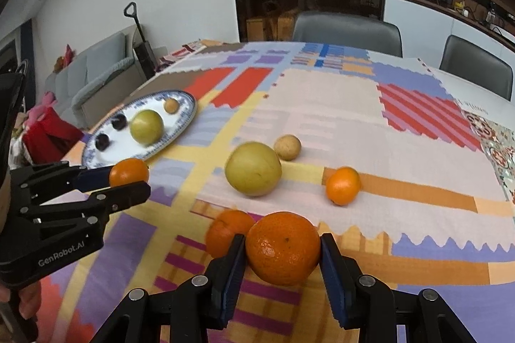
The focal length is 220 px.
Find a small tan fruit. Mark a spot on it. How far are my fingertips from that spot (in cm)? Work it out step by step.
Where the fingertips would meet: at (284, 241), depth ≈ 12.9 cm
Small tan fruit: at (288, 146), depth ≈ 22.2 cm
Forward = object depth − fingertip depth = 22.2 − 12.9 = 9.3 cm
Right of the fingertips ≈ 0.5 cm
Down from the fingertips ≈ -7.1 cm
Straight-line distance = √(forward² + right² + down²) = √(9.3² + 0.5² + (-7.1)²) = 11.7 cm
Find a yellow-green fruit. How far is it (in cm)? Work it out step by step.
Pixel: (252, 170)
Edge pixels: (230, 154), (276, 183)
Size in pixels = √((276 − 230)² + (183 − 154)²) = 54 px
True size ≈ 4.7 cm
Distance = focal length × true size ÷ size in pixels = 220 × 4.7 ÷ 54 = 19.1 cm
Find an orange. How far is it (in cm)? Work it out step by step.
Pixel: (282, 244)
Edge pixels: (246, 248), (320, 248)
Size in pixels = 320 − 246 = 74 px
True size ≈ 3.6 cm
Distance = focal length × true size ÷ size in pixels = 220 × 3.6 ÷ 74 = 10.7 cm
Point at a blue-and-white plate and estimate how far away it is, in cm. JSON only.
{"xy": [123, 148], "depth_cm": 26.6}
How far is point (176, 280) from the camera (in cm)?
15.2
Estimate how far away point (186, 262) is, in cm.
16.3
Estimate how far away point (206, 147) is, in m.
0.258
